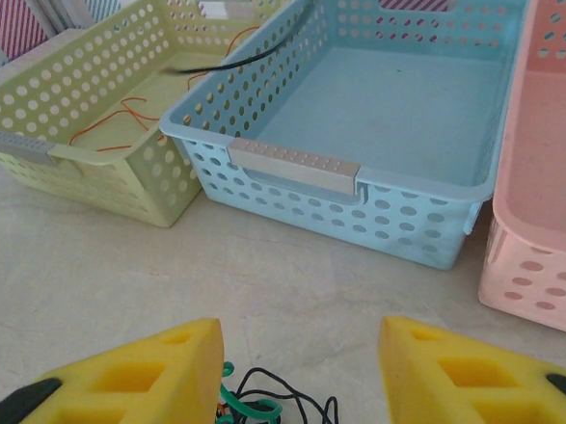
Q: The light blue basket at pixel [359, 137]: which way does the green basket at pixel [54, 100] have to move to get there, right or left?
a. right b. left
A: a. right
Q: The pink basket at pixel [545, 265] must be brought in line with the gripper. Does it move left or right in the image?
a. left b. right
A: a. left
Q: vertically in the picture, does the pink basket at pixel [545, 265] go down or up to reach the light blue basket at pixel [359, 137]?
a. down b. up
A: b. up
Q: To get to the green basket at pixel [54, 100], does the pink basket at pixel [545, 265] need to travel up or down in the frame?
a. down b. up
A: b. up
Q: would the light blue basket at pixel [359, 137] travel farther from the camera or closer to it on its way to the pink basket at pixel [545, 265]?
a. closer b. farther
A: a. closer
